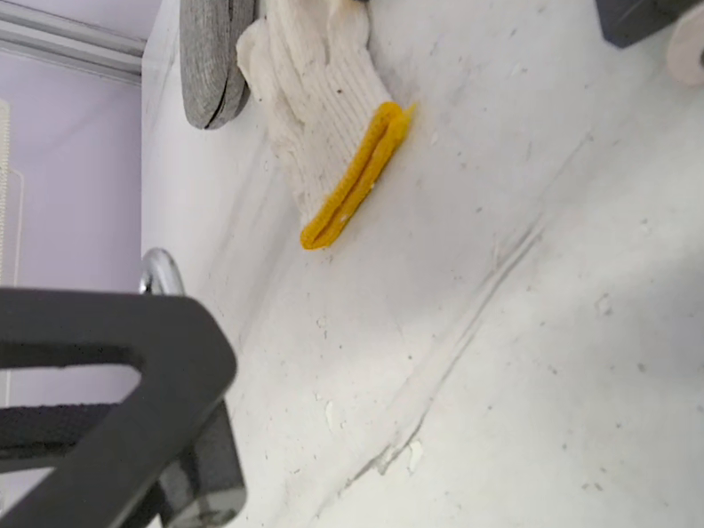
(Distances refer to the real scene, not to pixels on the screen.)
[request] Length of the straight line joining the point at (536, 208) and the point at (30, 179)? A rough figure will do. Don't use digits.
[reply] Fifty-seven centimetres
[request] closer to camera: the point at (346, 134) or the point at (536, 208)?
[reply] The point at (536, 208)
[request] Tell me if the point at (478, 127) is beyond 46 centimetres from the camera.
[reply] Nope
